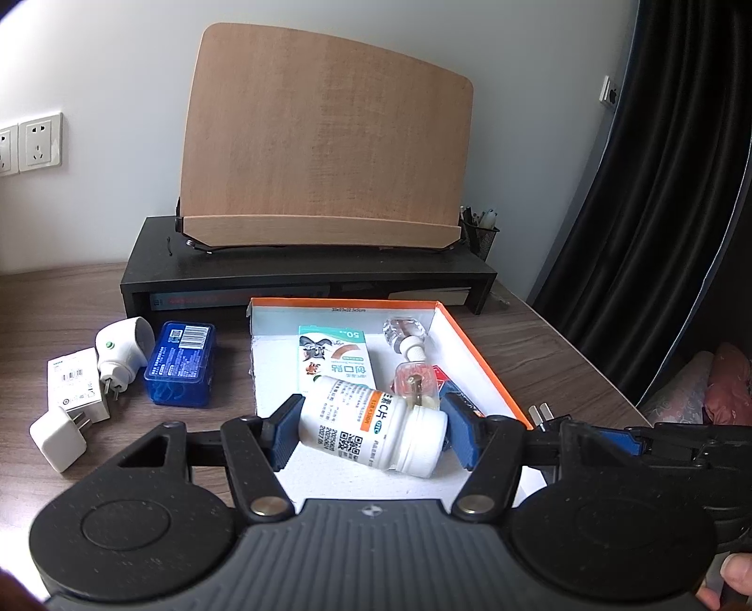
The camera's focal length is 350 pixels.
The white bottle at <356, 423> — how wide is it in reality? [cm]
2.9 cm
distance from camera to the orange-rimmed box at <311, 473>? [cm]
26.1 cm
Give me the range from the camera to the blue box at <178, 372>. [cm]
27.2 cm
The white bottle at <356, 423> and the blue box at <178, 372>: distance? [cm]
22.1 cm
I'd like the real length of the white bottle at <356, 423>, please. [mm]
55 mm
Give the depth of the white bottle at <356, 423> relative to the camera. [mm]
125 mm
